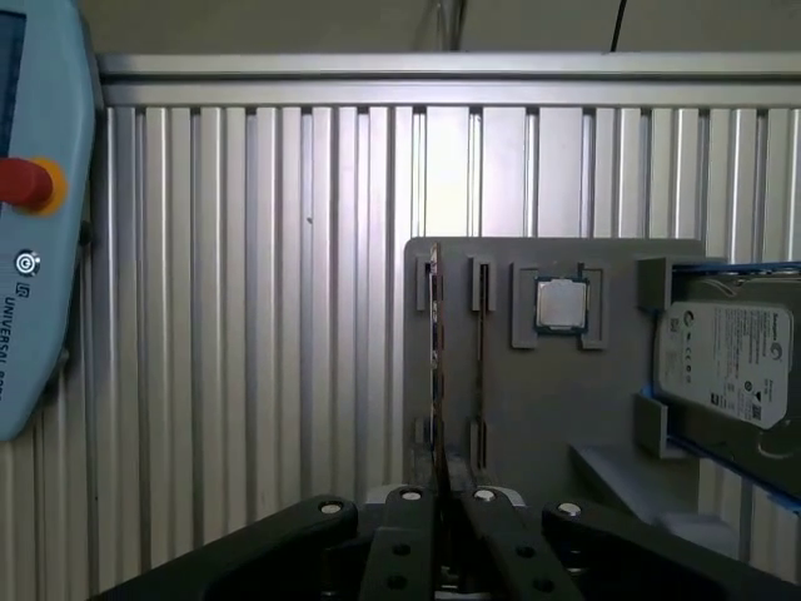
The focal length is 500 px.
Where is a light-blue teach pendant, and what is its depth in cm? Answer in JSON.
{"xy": [31, 251], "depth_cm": 31.2}
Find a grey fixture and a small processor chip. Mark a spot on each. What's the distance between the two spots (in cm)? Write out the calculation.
Grey fixture: pixel (551, 401), depth: about 34.1 cm
Small processor chip: pixel (560, 304), depth: about 32.6 cm
Difference in the image plane: about 6.7 cm
Depth difference = 34.1 - 32.6 = 1.5 cm
Total distance = sqrt(difference in the image plane^2 + depth difference^2) = sqrt(6.7^2 + 1.5^2) = 6.9 cm
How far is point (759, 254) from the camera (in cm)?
34.0
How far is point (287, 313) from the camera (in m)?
0.350
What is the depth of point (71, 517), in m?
0.360
